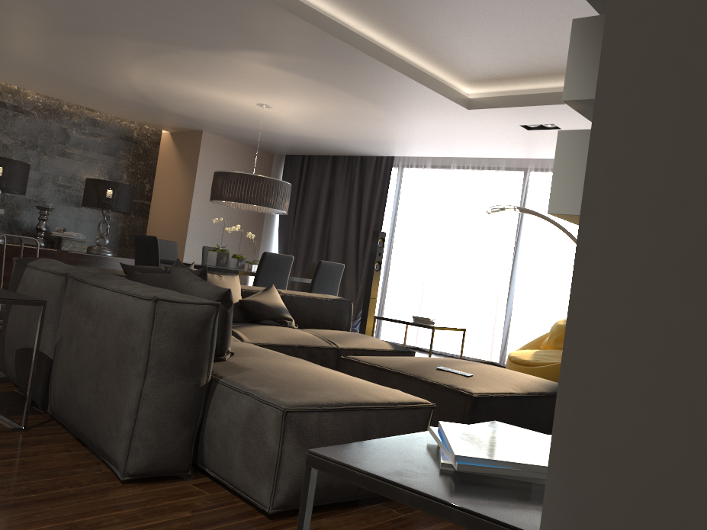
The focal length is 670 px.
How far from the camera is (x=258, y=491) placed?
233 centimetres

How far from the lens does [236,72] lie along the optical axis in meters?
6.04

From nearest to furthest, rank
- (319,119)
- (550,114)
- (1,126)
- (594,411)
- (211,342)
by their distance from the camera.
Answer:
(594,411), (211,342), (550,114), (319,119), (1,126)

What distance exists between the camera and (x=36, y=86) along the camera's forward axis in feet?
26.2

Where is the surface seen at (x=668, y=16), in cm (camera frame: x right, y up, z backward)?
(27, 21, -55)

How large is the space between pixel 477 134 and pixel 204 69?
2.76 m

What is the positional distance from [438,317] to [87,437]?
6.35 meters

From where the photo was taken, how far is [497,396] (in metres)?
3.22

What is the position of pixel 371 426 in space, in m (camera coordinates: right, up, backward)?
(0.07, -0.60, -2.49)

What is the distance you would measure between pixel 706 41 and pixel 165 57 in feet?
19.6

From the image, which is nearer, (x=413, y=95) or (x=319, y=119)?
(x=413, y=95)

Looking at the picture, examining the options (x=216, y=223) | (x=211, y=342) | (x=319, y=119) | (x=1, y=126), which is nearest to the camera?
(x=211, y=342)

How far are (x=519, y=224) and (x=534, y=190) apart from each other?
1.51ft

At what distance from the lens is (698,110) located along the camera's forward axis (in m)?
0.52

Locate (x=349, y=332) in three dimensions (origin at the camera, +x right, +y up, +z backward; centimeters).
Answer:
(-2, -49, -486)

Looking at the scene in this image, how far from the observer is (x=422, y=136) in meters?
7.43

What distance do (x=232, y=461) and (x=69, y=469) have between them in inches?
24.8

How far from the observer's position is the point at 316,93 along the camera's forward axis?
6.32m

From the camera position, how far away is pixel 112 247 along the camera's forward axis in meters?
9.40

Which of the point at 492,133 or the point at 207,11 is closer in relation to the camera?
the point at 207,11

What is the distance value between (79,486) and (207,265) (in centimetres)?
436

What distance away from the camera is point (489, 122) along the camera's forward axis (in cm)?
635

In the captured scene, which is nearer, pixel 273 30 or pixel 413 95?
pixel 273 30
